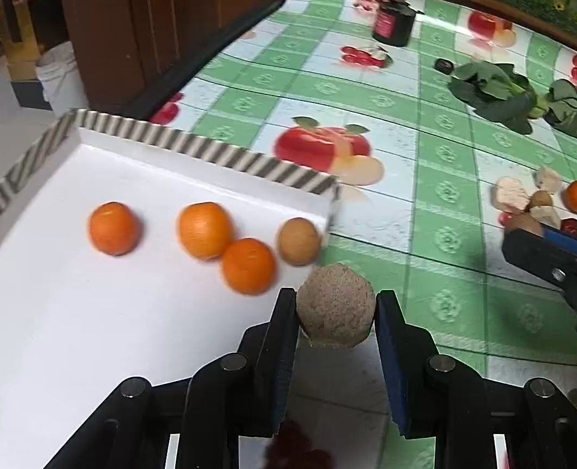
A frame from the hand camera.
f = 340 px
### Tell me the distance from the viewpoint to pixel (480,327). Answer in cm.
It's roughly 18.3 cm from the lens.

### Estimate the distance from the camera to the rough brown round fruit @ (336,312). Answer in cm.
It's about 10.8 cm away.

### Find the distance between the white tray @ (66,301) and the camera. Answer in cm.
Looks like 17.2 cm.

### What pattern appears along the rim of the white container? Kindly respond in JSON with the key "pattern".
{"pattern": "stripes"}

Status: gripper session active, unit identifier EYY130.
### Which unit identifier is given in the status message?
EYY130

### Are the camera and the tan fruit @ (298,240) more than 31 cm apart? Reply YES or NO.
NO

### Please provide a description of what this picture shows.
A black gripper holds a brown round object beside a white container with small orange and brown round items inside, on a table covered with a green and white patterned cloth.

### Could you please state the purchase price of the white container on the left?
The price of the white container cannot be determined from the photo.

